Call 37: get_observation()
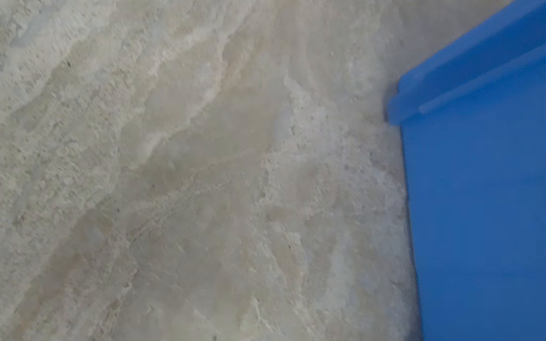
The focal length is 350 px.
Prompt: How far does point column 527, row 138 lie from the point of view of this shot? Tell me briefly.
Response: Close to 172 mm.

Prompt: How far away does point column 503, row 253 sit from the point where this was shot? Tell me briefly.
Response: 180 mm from the camera.

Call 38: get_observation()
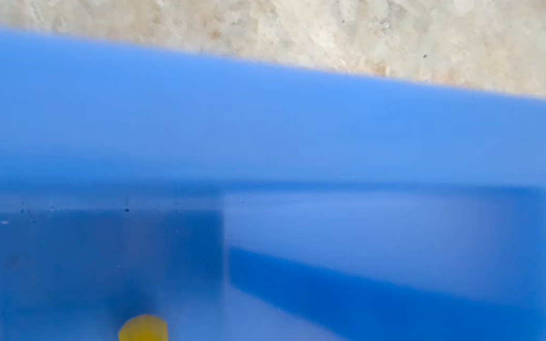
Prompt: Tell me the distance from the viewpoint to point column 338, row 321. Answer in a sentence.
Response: Its depth is about 91 mm.

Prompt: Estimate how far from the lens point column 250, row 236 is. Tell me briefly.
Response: Maybe 129 mm.

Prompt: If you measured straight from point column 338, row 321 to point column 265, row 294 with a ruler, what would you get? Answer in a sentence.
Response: I get 34 mm.

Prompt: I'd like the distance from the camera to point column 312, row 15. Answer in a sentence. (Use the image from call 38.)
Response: The depth is 187 mm.

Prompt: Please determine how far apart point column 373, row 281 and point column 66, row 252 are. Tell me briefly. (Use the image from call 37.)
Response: Roughly 168 mm.

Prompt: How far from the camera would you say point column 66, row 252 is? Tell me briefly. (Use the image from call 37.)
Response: Approximately 152 mm.

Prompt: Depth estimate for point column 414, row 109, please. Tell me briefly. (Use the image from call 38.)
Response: Maybe 49 mm.

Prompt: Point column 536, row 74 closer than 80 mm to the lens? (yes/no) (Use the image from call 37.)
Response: no

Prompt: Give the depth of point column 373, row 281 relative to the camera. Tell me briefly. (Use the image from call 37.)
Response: Depth: 219 mm.

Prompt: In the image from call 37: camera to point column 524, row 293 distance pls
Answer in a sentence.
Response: It's about 171 mm away.

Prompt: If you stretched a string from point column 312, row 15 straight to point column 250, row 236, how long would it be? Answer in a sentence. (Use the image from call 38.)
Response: They're about 112 mm apart.

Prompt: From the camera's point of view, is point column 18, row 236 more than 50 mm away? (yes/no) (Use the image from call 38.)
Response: yes

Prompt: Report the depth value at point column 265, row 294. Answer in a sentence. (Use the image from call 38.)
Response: It's roughly 119 mm from the lens.

